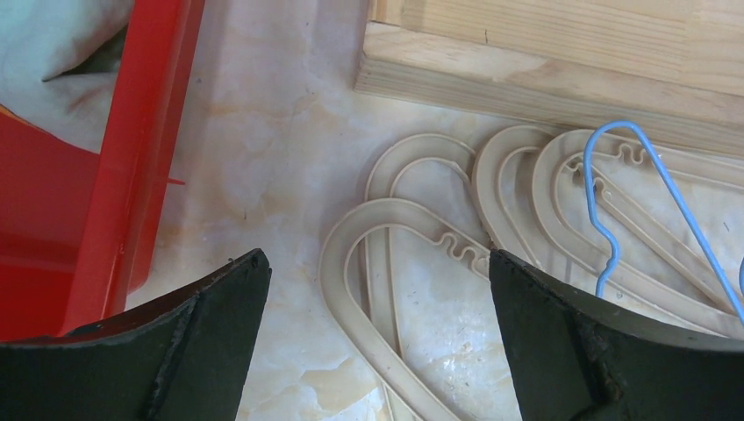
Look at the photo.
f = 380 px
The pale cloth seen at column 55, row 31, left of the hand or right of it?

left

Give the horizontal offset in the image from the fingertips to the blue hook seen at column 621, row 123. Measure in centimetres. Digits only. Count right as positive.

+12.9

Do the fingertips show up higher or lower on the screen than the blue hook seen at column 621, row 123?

lower

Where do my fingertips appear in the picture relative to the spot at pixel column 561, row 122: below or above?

below

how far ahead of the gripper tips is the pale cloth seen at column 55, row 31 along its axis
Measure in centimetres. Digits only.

5.6

